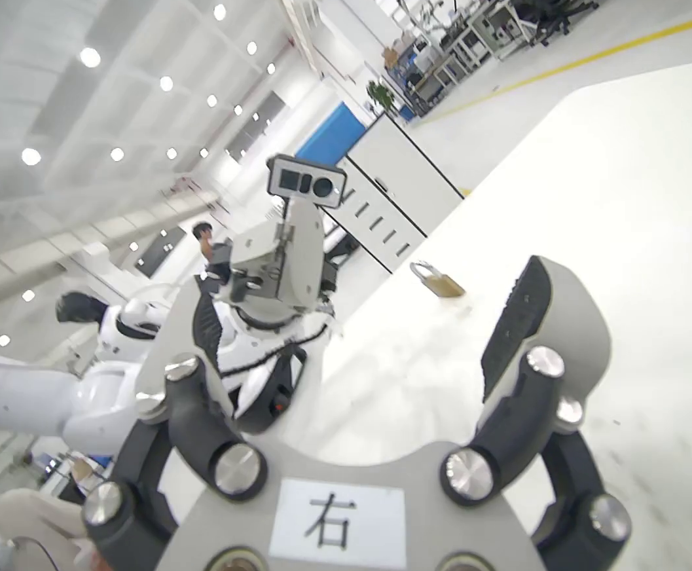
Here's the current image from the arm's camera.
[INFO] the surface at (66,247) range from camera: 4.16 meters.
[INFO] the surface at (168,22) range from camera: 3.22 meters.
[INFO] the surface at (328,145) range from camera: 2.44 meters.
[INFO] the surface at (18,116) range from camera: 2.64 meters.
[INFO] the surface at (158,167) range from camera: 5.15 meters.
